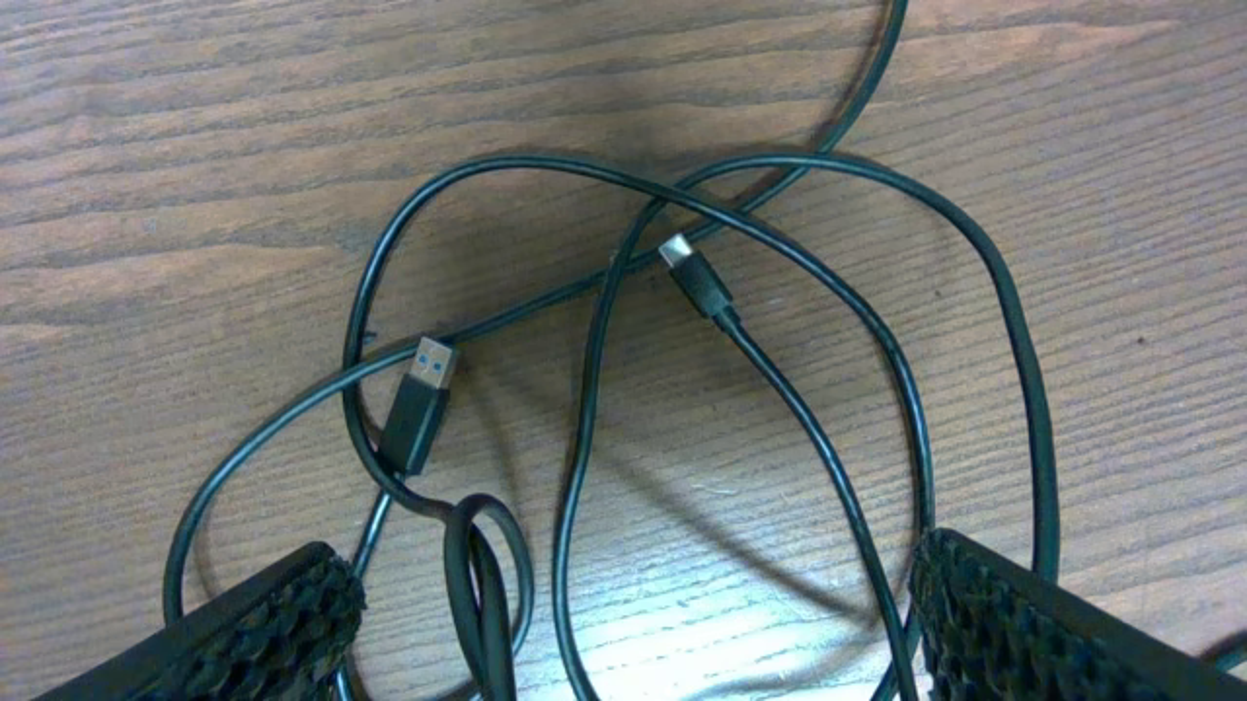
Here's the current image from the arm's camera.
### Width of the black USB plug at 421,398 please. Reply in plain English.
To grasp the black USB plug at 421,398, the gripper must open about 0.015 m.

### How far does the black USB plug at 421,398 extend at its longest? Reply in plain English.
A ruler laid along the black USB plug at 421,398 would read about 0.040 m.

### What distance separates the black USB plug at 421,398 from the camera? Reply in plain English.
The black USB plug at 421,398 lies at roughly 0.181 m from the camera.

